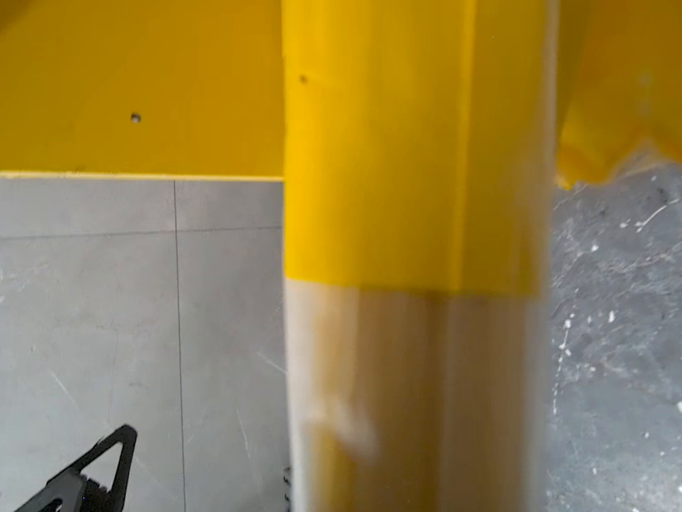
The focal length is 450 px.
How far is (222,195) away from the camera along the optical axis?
92.3 cm

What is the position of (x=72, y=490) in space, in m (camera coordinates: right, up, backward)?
(-0.183, -0.151, -0.369)

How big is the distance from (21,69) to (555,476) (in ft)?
1.47

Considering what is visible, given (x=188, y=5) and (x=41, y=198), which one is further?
(x=41, y=198)

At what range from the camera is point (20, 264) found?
2.609ft

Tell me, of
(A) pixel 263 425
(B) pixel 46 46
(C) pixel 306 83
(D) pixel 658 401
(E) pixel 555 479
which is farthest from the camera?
(A) pixel 263 425

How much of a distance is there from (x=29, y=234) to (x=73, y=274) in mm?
86

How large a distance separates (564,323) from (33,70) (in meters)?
0.39

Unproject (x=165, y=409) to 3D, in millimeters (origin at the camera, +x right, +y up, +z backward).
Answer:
(-292, -240, -868)

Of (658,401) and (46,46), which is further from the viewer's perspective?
(46,46)

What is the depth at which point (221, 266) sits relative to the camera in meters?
0.92

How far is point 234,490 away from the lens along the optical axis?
90.7cm

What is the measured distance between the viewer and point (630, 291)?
27.7 centimetres

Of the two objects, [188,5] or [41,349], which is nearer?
[188,5]

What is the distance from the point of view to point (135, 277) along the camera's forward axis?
2.816ft

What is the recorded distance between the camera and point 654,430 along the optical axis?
274 mm

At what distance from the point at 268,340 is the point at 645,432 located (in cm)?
74.5

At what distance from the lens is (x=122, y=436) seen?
1.537 feet

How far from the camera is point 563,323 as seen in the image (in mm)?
329

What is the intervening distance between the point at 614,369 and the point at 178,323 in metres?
0.75

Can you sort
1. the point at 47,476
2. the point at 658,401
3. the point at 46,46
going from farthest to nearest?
1. the point at 47,476
2. the point at 46,46
3. the point at 658,401

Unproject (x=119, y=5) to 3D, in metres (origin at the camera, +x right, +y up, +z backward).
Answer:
(-0.145, 0.158, -0.310)

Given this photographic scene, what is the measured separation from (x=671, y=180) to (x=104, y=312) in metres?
0.84
